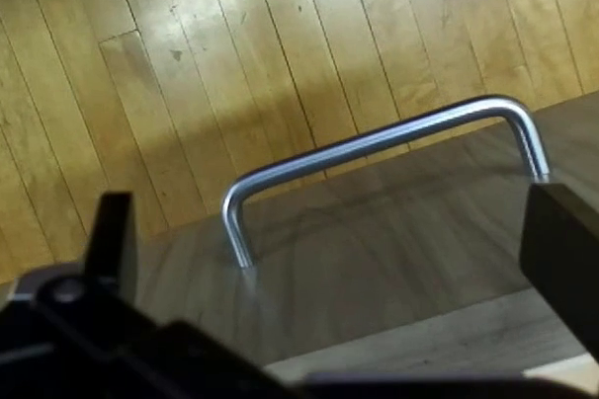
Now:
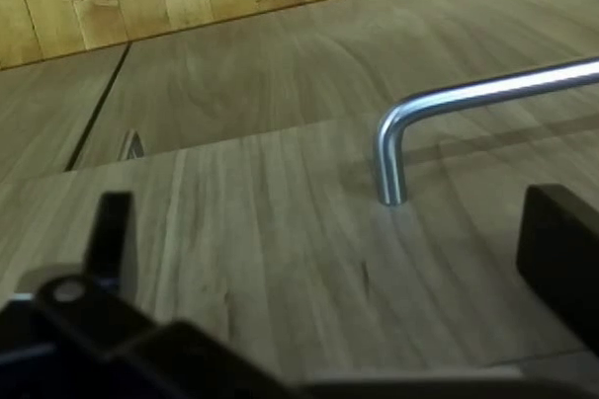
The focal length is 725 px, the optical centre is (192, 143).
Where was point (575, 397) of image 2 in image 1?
on the gripper
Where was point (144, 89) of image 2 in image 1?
hidden
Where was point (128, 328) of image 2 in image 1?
on the gripper
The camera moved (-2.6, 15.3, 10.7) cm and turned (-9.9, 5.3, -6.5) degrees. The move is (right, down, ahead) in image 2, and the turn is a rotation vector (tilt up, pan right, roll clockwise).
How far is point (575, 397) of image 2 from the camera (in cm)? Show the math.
Match in image 1: it moves with the camera, so can't triangulate
Depth ≈ 9.4 cm
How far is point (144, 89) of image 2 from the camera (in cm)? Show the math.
Match in image 1: hidden, so can't triangulate
Depth ≈ 64.0 cm
